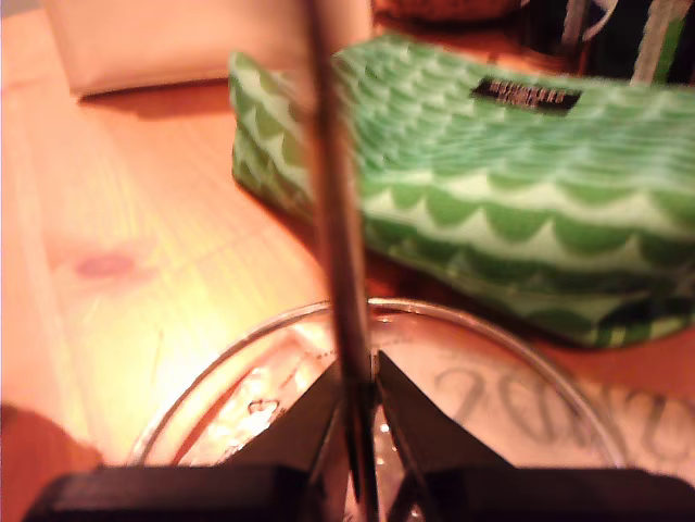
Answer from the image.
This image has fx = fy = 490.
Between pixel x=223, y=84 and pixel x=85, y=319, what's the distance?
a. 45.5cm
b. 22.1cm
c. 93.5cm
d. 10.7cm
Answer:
b. 22.1cm
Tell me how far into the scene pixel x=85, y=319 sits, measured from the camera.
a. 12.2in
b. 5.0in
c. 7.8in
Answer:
c. 7.8in
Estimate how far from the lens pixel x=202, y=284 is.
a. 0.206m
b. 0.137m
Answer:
a. 0.206m
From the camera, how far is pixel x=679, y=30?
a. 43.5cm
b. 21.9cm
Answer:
b. 21.9cm
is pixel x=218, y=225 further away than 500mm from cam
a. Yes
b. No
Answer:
b. No
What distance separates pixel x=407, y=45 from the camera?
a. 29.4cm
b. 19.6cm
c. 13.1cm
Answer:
a. 29.4cm
